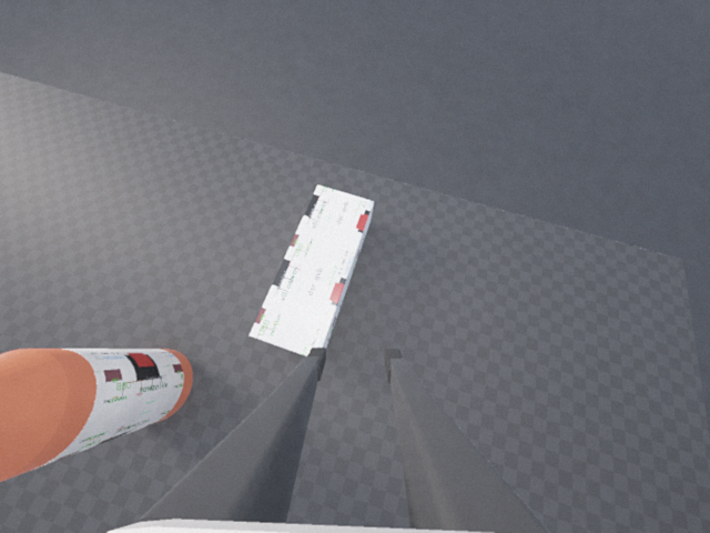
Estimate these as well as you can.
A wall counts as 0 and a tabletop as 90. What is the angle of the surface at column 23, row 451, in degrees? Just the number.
32
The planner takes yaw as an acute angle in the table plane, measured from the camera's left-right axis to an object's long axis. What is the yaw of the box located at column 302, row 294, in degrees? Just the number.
72
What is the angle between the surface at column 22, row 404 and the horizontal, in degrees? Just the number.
58
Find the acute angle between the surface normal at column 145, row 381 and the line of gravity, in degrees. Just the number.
90
